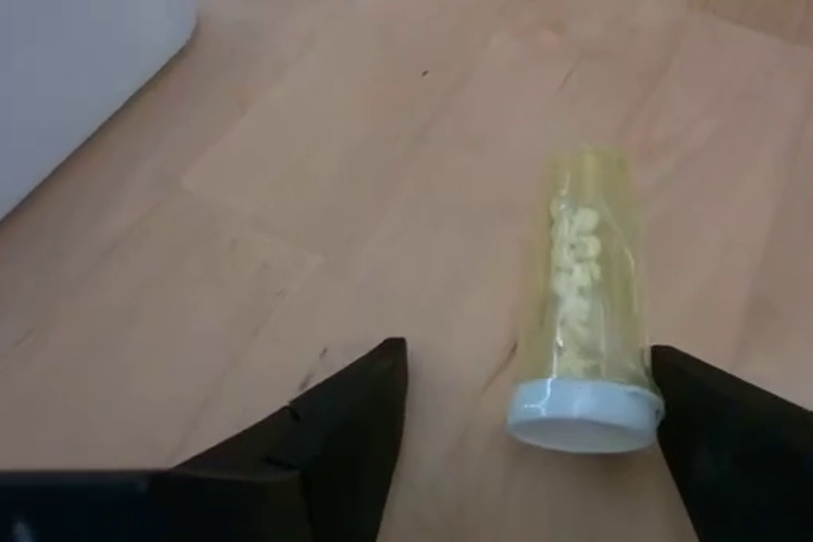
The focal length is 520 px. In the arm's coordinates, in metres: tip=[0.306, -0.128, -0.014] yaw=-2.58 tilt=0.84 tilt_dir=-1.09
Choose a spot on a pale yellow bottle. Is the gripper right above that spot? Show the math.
Pale yellow bottle: pixel (582, 299)
Where the gripper would land: (525, 377)
Gap right in the image ≈ 0.009 m
Gap up in the image ≈ 0.010 m
Image right, in the arm's axes = (cos(yaw), sin(yaw)) = (cos(-2.58), sin(-2.58)) = (-0.846, -0.533)
Image up, in the arm's axes = (-sin(yaw), cos(yaw)) = (0.533, -0.846)
Move = gap right · image right + gap up · image up = 0.009 · (-0.846, -0.533) + 0.010 · (0.533, -0.846) = (-0.002, -0.013) m
Target = tip + move = (0.306, -0.128) + (-0.002, -0.013) = (0.304, -0.141) m
Distance to move = √((-0.002)² + (-0.013)²) = 0.013 m
Lined up (within 0.02 m)? 0.013 < 0.02, so yes
